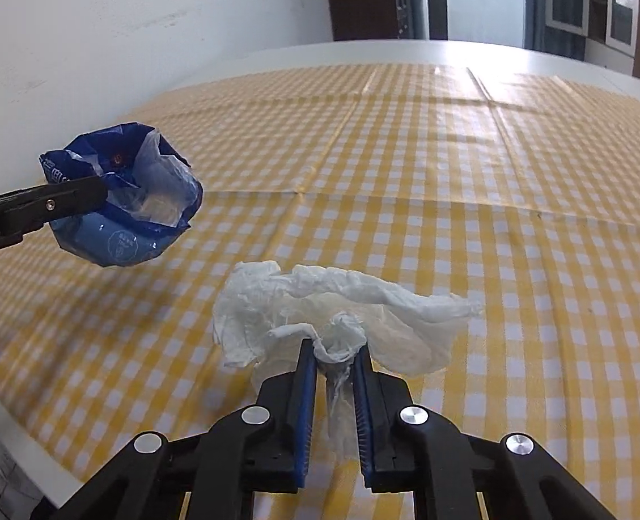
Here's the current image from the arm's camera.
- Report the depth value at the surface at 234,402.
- That's 16 cm.
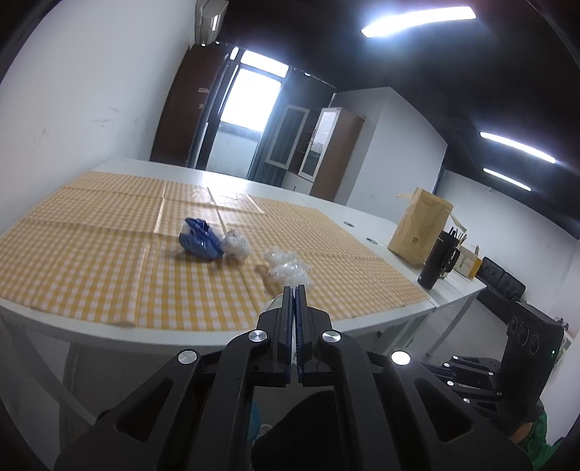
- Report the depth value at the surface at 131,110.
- That's 95 cm.
